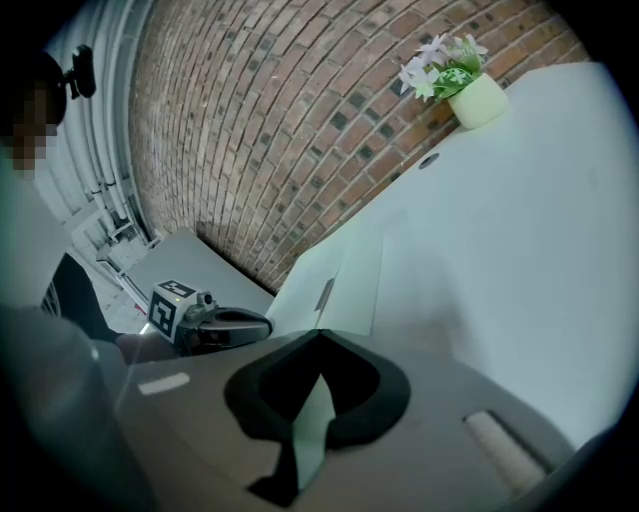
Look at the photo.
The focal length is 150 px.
- viewer distance to the surface at x=419, y=268 (cm): 14.7
- the surface at x=200, y=190 depth from viewpoint (cm): 66.0
- the surface at x=393, y=221 range from camera (cm): 25.6
- depth at the surface at x=261, y=143 (cm): 43.5
- nearer to lens (the surface at x=438, y=308 / the surface at x=417, y=159): surface at x=438, y=308
- estimated depth of the surface at x=445, y=183 (cm): 18.2
- real distance the surface at x=261, y=143 to the surface at x=445, y=183 (cm): 54.8
